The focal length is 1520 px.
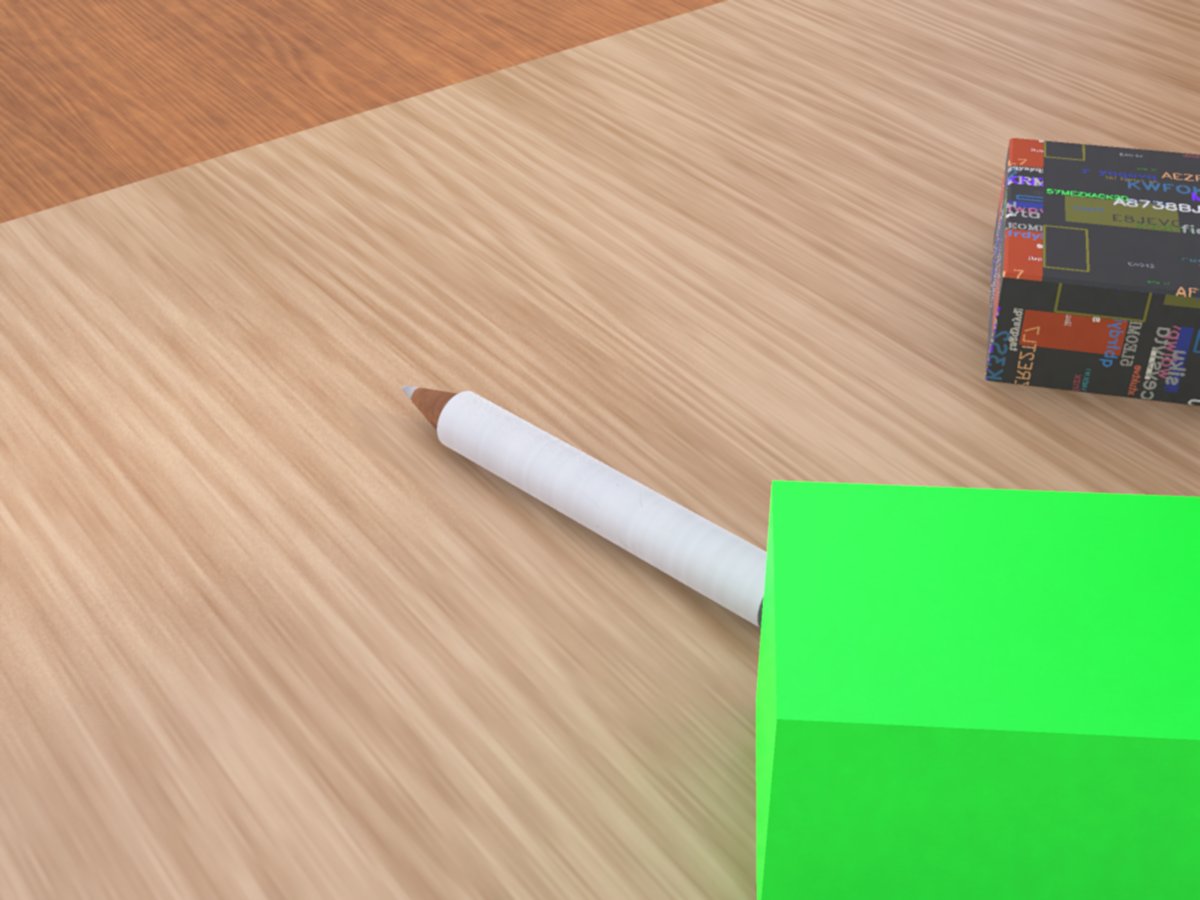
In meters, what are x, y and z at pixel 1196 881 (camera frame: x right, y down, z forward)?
(0.086, 0.062, 0.219)

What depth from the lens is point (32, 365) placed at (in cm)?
36.7

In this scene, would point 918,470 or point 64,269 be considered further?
point 64,269

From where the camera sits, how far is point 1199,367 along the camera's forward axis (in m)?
0.34

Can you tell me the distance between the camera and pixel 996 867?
220 mm

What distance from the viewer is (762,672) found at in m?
0.25

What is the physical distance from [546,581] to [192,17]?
2.47 meters

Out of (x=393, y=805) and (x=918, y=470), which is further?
(x=918, y=470)

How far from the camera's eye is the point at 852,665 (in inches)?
8.37

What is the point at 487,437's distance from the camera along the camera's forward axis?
32.3 centimetres

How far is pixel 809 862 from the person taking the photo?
223mm

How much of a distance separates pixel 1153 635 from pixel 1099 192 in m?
0.18

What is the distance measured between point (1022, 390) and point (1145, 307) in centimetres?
3.4

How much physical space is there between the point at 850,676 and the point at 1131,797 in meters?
0.04

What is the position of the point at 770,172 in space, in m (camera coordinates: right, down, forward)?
(0.050, -0.081, 0.442)

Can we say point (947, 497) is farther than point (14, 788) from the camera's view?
No

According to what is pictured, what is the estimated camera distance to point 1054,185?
1.217 feet
